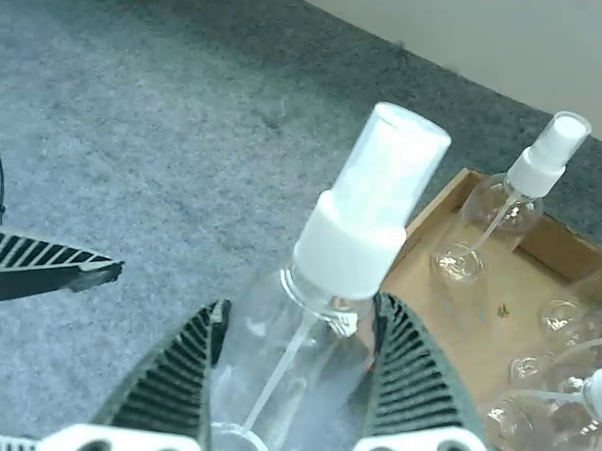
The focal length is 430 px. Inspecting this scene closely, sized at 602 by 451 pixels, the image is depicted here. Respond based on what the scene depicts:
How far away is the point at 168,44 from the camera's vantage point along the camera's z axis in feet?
1.468

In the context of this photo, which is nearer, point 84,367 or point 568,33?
point 84,367

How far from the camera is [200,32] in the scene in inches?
18.09

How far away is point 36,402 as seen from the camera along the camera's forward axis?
0.859 feet

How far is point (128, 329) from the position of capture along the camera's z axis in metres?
0.287

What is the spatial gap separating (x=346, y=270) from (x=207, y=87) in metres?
0.360

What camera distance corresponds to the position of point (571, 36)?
350mm

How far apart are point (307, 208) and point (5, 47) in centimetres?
35.7

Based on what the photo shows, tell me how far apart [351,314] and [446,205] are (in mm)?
232

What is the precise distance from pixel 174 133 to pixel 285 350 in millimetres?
312

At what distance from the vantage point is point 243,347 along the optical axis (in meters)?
0.116

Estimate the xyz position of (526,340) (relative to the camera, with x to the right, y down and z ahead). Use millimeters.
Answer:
(153, 79, 290)

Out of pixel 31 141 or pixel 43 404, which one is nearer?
pixel 43 404

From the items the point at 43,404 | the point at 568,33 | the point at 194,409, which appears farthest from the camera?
the point at 568,33

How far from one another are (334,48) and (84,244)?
0.310 meters

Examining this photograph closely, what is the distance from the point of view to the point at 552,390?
0.270 meters

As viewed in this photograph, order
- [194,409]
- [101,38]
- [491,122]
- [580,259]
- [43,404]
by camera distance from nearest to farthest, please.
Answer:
[194,409]
[43,404]
[580,259]
[491,122]
[101,38]

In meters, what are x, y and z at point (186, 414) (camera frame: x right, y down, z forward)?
(-0.022, 0.037, 0.086)

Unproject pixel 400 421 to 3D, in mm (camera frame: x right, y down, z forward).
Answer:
(19, 38, 83)

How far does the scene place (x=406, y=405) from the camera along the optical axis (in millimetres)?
86

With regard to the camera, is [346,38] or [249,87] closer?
[249,87]

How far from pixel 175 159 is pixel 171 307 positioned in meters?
0.133

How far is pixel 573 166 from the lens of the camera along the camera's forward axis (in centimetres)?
37.7
